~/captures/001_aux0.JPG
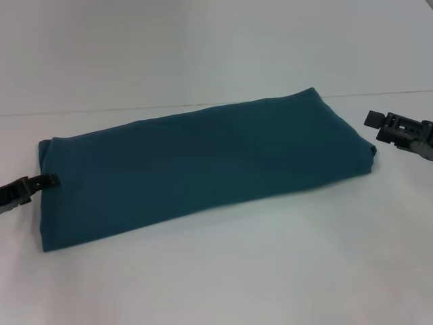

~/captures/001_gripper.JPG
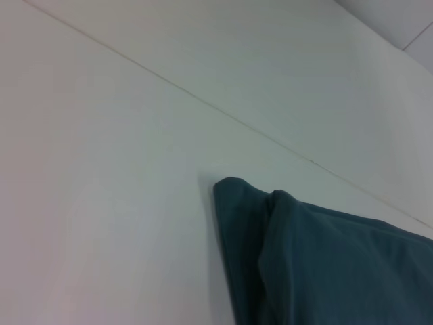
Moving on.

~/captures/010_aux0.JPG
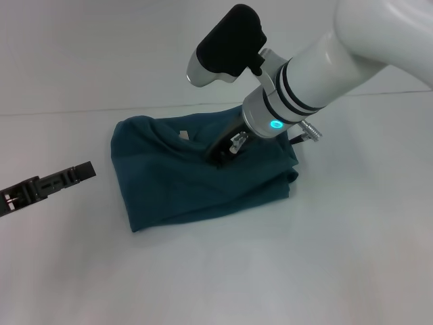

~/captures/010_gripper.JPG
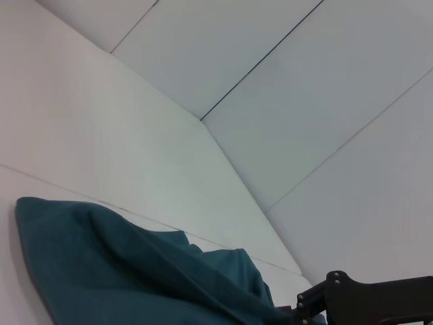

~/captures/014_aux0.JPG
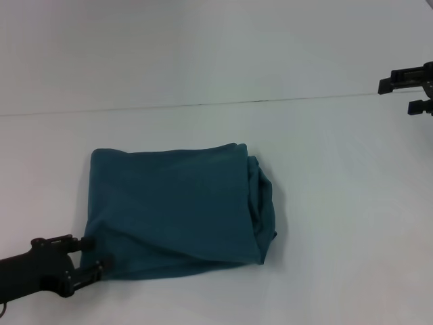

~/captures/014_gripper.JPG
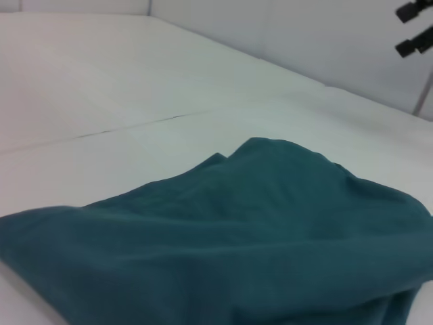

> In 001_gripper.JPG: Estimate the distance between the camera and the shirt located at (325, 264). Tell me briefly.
Depth: 25 cm.
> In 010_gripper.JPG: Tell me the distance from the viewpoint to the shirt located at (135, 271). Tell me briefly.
I'd estimate 40 cm.
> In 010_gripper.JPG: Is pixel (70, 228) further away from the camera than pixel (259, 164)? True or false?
False
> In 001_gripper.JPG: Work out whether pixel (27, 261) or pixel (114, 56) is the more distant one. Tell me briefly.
Pixel (114, 56), by depth.
